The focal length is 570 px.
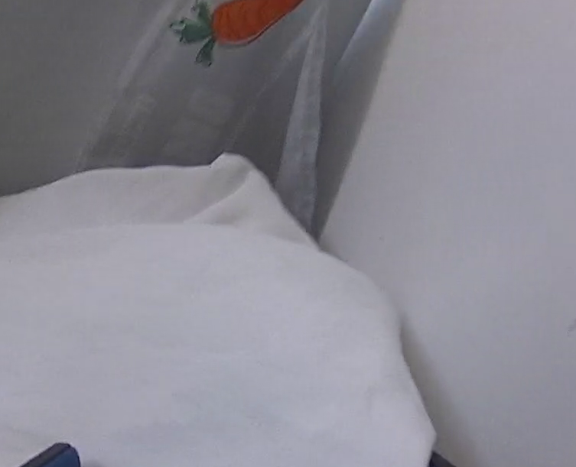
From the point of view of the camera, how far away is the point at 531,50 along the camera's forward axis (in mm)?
195

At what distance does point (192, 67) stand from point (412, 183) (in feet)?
0.362

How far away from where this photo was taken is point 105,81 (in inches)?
9.28

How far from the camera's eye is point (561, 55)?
0.182 m

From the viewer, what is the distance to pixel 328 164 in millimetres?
283

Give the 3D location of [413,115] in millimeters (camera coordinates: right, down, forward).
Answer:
(57, -55, 253)

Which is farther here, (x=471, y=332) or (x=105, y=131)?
(x=105, y=131)

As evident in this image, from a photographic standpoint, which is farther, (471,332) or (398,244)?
(398,244)

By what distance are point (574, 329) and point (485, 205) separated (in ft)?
0.208

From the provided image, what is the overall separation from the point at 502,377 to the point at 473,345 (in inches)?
0.78

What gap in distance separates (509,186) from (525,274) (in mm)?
34

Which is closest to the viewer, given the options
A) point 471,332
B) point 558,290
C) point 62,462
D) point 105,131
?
point 62,462

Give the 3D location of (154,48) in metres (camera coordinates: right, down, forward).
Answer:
(-0.056, -0.082, 0.236)

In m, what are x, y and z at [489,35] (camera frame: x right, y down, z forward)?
(0.083, -0.083, 0.216)

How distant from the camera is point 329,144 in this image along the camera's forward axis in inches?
11.05

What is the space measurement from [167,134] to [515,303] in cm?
16.7

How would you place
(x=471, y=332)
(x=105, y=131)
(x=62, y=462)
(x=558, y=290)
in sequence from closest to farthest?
(x=62, y=462)
(x=558, y=290)
(x=471, y=332)
(x=105, y=131)

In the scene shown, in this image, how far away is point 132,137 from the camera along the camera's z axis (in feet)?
0.830

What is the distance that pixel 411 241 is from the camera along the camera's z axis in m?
0.250

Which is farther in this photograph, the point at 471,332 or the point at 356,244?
the point at 356,244

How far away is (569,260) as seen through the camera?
17.3cm

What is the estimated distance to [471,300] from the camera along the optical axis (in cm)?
21.3

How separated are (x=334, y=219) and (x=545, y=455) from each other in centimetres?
16.1
